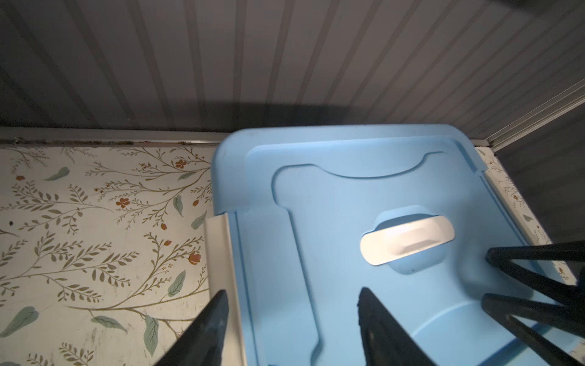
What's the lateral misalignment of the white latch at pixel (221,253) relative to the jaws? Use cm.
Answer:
Left by 4.8 cm
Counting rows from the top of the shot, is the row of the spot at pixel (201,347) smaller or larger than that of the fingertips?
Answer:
Larger
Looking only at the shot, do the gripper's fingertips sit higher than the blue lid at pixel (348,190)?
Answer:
No
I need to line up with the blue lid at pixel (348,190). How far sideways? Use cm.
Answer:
Right by 5.4 cm
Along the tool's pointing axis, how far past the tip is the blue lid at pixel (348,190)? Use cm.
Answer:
Roughly 10.5 cm
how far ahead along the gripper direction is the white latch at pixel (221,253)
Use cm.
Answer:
Roughly 4.5 cm
